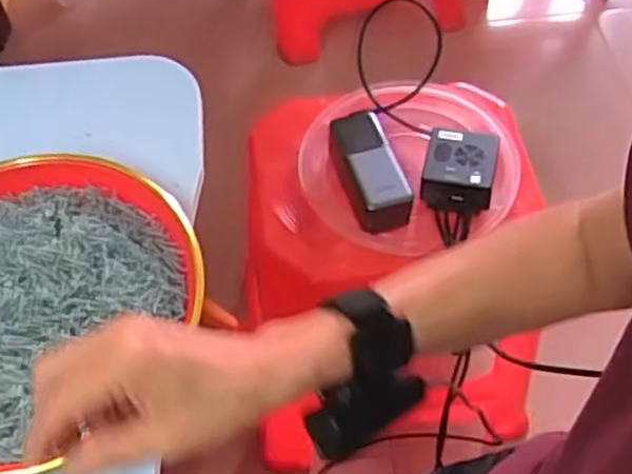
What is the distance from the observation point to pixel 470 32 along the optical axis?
174.5 centimetres

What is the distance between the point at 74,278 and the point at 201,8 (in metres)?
1.542

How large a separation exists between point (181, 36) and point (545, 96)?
938mm

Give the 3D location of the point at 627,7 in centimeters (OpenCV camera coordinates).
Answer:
(74.0, -54.5, 179.6)

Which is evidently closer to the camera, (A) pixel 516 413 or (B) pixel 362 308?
(B) pixel 362 308

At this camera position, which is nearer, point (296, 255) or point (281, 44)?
point (296, 255)

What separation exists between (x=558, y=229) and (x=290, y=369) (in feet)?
0.551

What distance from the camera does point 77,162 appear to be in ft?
1.741

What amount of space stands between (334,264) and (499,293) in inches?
15.67

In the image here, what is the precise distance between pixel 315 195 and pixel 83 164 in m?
0.364

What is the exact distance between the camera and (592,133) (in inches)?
81.94

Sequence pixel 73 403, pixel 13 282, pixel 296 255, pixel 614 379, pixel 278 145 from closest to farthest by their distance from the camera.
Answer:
pixel 614 379, pixel 73 403, pixel 13 282, pixel 296 255, pixel 278 145

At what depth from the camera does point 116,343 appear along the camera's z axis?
14.08 inches

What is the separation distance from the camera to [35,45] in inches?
72.24

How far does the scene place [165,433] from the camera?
0.355 m

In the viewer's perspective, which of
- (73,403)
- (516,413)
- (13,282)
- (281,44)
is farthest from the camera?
(281,44)

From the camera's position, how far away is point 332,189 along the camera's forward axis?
83.8 cm

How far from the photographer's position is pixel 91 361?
0.360m

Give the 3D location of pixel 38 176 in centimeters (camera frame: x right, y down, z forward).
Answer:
(-19.6, -4.3, 53.6)

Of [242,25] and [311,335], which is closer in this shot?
[311,335]

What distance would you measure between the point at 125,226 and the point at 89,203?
3.5 cm

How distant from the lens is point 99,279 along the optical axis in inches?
19.43

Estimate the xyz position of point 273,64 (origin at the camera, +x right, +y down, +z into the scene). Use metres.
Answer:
(-0.103, -0.414, 1.819)
